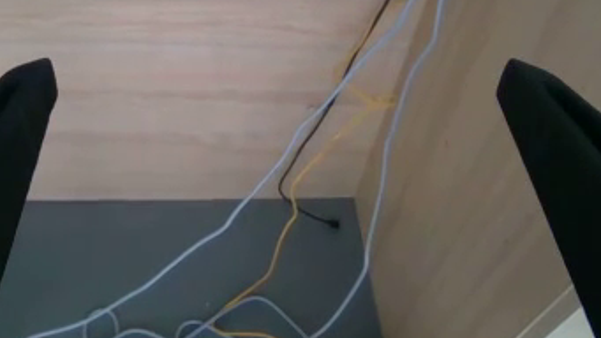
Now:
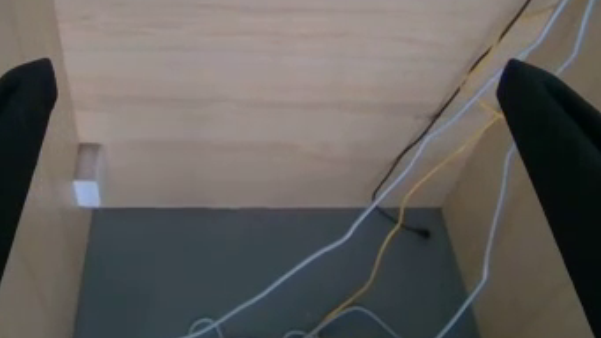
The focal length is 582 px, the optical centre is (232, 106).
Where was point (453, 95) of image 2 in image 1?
[339, 83]
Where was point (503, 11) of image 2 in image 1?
out of view
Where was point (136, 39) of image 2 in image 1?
[9, 28]
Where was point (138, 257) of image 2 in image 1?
[43, 246]
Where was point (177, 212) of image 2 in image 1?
[86, 202]
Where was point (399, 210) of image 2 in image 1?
[309, 201]
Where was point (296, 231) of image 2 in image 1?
[204, 221]
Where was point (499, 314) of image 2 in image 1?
[393, 303]
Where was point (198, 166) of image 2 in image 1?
[100, 156]
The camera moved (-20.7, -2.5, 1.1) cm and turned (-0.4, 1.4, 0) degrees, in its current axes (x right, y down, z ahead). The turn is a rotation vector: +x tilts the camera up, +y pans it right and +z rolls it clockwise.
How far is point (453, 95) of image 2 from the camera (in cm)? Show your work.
Same point in image 1: (339, 83)
Lens distortion: small
With the camera's turn undone = (339, 83) rotated by (0.4, -1.4, 0) degrees = (324, 79)
Parallax in x = 324 - 453 = -129 px
Pixels from centre = 324 - 232 = 92 px
Depth = (focal length × move right - pixels from centre × move ahead) / parallax = (582 × (-20.7) - 92 × 1.1) / (-129) = (-12047.4 - 101.2) / (-129) = -12148.6 / (-129) = 94.2 cm
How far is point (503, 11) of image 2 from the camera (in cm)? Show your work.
Same point in image 1: out of view, so can't triangulate
Estimated depth ≈ 82.2 cm
